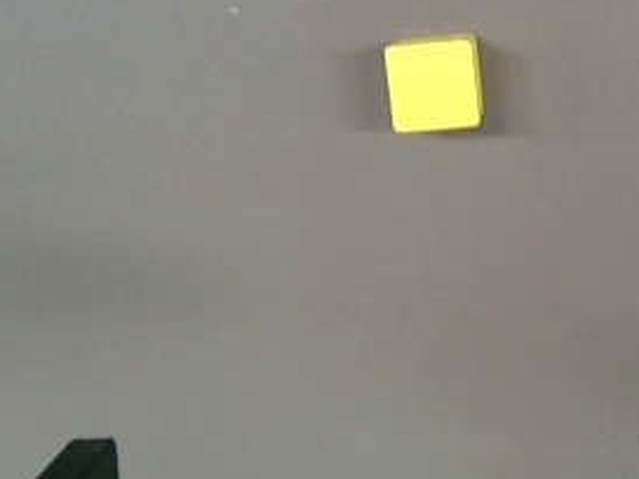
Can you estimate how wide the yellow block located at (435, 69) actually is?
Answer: Approximately 5.3 cm.
